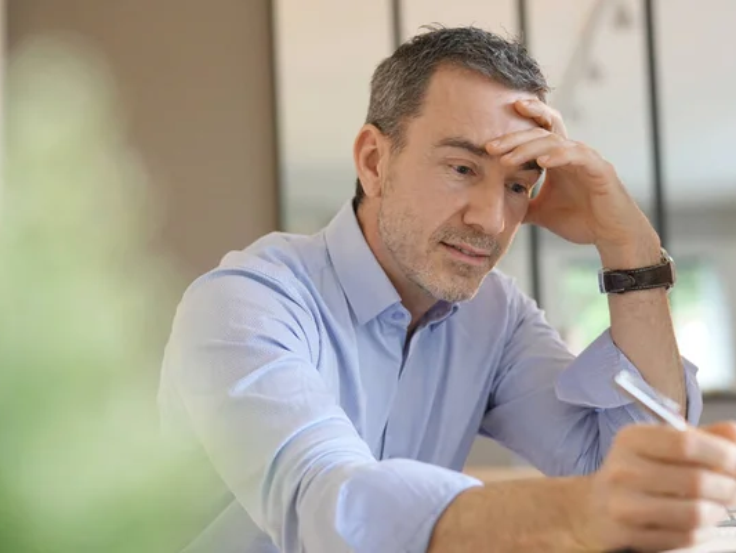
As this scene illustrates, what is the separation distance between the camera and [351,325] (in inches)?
49.9

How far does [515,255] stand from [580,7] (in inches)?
38.9

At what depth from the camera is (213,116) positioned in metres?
3.51

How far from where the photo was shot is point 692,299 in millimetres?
3306

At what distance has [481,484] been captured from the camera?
0.67m

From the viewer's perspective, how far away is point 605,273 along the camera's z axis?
1.41 metres

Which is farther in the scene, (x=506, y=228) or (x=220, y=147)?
(x=220, y=147)

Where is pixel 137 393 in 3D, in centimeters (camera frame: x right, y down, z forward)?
(-6, 3, 24)

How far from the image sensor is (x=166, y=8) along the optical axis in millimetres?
3551

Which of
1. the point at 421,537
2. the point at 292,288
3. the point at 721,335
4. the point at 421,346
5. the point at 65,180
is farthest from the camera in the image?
the point at 721,335

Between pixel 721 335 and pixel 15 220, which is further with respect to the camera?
pixel 721 335

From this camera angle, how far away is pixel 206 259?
3.46 m

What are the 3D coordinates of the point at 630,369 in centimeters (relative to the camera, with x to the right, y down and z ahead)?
(38, 13, 133)

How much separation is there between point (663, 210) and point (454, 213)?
227 cm

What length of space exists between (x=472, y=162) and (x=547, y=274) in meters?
2.10

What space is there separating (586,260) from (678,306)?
0.36 m

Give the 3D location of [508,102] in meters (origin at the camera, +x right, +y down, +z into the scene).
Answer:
(0.19, -0.24, 1.29)

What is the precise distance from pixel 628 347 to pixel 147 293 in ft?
3.94

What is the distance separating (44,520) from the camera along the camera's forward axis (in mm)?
219

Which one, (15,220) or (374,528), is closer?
(15,220)

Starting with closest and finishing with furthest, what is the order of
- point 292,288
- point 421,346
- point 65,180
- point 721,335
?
point 65,180 → point 292,288 → point 421,346 → point 721,335

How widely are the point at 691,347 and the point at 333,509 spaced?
9.35 ft

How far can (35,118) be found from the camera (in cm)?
23
